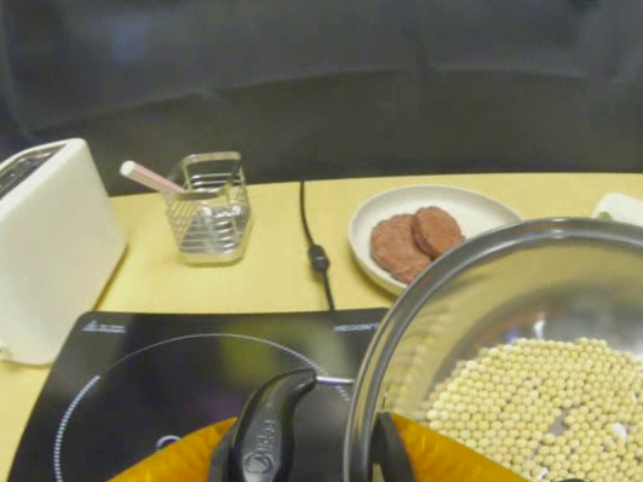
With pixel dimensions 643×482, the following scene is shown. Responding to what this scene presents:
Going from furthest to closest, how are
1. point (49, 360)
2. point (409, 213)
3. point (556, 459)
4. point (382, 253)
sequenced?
point (409, 213), point (382, 253), point (49, 360), point (556, 459)

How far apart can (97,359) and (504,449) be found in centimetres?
29.7

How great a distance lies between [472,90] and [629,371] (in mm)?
497

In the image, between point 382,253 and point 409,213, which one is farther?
point 409,213

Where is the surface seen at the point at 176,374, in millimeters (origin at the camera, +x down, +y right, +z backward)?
(111, -105, -252)

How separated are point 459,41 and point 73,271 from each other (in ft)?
2.00

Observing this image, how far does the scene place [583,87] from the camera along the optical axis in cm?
50.4

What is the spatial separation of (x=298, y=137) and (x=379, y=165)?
0.460 feet

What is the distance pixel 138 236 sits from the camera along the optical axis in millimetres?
507

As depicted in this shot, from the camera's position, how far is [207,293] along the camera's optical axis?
1.346 feet

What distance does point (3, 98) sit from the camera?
45.1 cm

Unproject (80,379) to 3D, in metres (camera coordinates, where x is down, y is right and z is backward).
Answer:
(0.124, -0.188, -0.243)

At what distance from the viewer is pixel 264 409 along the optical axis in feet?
0.41

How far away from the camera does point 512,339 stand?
0.22 m

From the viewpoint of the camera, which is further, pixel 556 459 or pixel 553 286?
pixel 553 286

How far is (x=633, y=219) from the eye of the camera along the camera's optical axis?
0.42 meters

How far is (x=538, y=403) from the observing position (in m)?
0.19

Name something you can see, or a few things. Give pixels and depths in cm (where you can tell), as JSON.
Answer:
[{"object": "thin black cable", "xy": [319, 262]}, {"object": "induction cooktop", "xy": [150, 373], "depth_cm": 25.2}]
